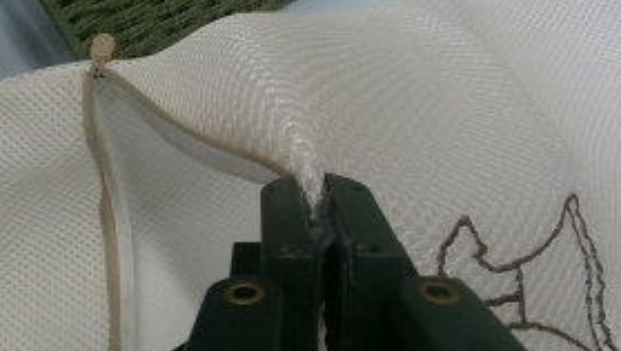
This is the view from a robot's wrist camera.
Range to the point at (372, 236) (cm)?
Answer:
The depth is 8.4 centimeters.
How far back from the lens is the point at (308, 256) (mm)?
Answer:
About 79 millimeters.
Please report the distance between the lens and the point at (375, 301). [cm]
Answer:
I'd estimate 7.8 centimeters.
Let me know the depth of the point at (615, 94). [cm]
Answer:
Its depth is about 29.3 centimeters.
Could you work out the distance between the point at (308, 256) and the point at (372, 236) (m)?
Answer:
0.012 meters or so.
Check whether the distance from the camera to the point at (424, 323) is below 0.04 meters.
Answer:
nope
